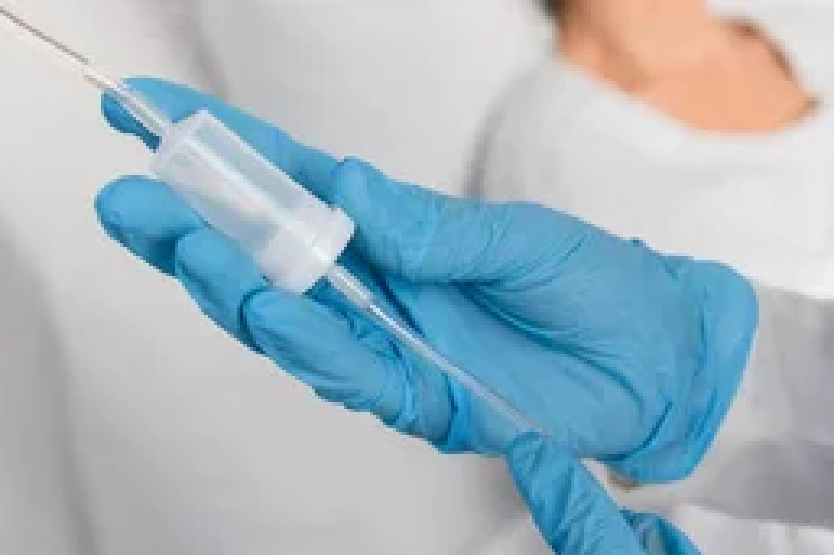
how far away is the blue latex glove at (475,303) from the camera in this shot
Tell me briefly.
The camera is 31.0 inches from the blue latex glove at (475,303).
